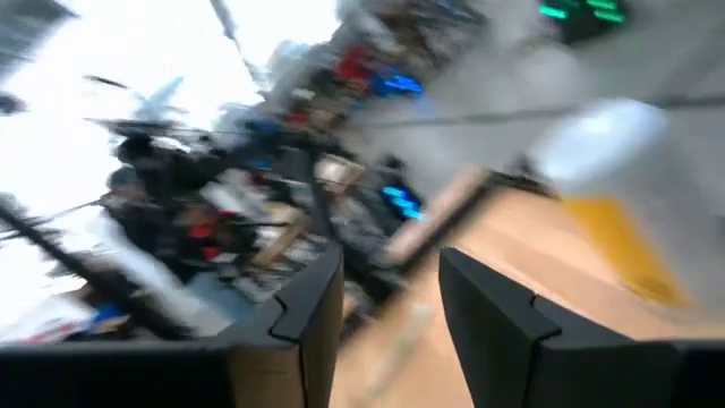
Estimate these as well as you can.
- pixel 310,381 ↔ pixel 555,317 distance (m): 0.045
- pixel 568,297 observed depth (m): 0.488
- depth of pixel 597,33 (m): 2.936
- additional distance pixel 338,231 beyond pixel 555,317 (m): 0.721
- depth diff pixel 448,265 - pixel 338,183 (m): -1.965
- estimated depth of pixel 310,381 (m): 0.063
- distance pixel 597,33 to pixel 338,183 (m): 2.547
